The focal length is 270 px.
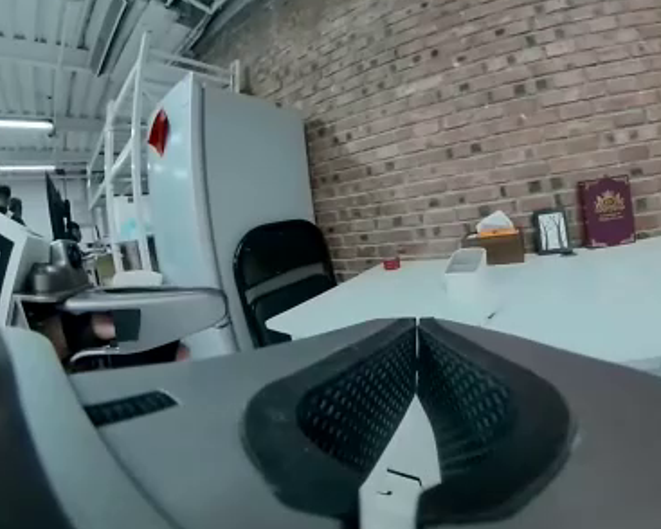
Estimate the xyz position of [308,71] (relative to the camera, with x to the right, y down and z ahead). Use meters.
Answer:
(-0.175, -0.987, 1.240)

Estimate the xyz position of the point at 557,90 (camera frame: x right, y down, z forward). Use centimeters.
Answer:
(72.5, -54.9, 55.8)

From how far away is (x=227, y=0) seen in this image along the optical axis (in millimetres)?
1646

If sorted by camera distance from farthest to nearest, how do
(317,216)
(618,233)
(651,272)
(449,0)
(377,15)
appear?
1. (317,216)
2. (377,15)
3. (449,0)
4. (618,233)
5. (651,272)

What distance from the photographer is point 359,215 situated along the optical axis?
1.243m

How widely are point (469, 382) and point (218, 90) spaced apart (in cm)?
117.9

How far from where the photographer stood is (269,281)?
1.099 m

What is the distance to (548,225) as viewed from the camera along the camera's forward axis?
27.69 inches

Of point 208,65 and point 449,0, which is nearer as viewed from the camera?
point 449,0

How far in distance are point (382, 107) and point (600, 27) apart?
926 millimetres

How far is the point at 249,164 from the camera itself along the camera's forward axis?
105.8cm

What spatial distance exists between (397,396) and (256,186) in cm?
109.0

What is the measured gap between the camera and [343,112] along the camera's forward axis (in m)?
1.158

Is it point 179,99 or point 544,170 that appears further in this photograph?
point 179,99

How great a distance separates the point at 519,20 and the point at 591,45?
0.286m

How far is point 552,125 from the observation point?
61.2 cm

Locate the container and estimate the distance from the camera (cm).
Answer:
(465, 263), 71.9 cm

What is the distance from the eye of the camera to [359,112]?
1.100 m
